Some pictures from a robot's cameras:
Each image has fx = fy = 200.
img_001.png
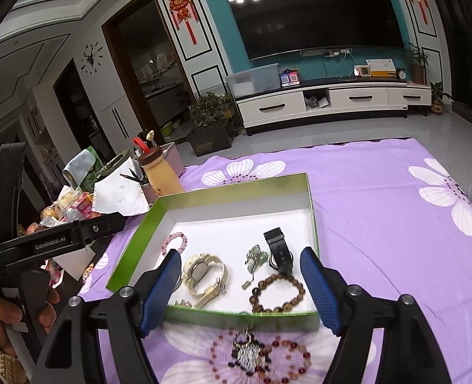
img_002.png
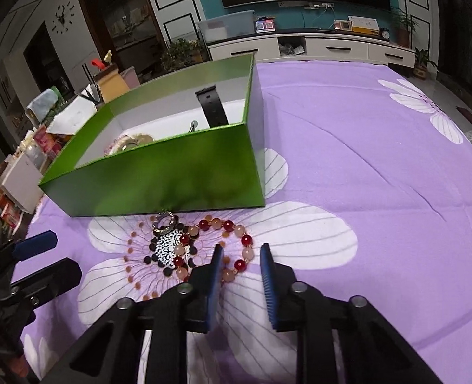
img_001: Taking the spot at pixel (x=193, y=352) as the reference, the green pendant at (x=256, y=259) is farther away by 8.5 cm.
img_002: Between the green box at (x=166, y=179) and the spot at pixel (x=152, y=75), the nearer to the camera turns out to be the green box at (x=166, y=179).
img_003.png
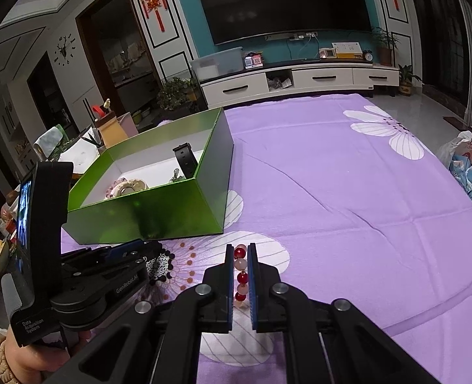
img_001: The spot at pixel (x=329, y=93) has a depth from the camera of 146.4 cm.
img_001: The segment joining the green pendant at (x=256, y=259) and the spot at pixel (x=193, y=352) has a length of 15.7 cm.
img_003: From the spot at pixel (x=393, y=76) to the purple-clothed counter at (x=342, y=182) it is 216.7 cm.
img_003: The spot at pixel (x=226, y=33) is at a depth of 151.1 cm.
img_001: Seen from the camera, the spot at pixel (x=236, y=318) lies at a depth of 15.7 cm.
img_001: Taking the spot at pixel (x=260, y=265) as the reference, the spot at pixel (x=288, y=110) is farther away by 138.3 cm.
